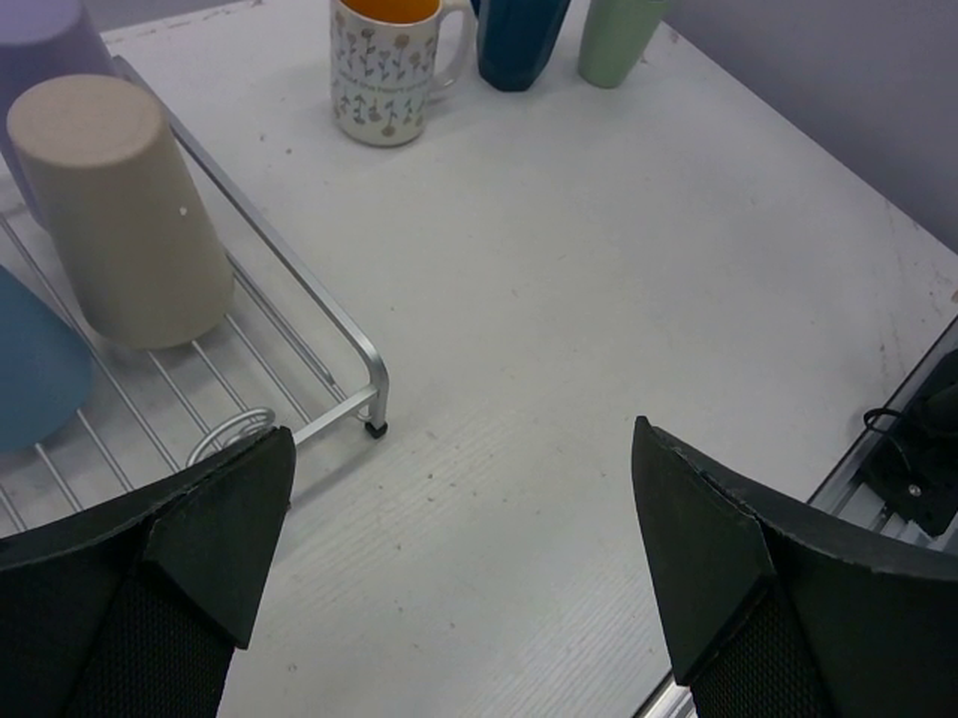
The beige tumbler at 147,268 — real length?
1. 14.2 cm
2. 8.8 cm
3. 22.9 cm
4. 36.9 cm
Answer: 1.
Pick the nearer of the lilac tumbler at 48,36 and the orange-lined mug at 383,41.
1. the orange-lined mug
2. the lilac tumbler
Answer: 2.
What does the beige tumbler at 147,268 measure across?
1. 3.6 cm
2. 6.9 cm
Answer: 2.
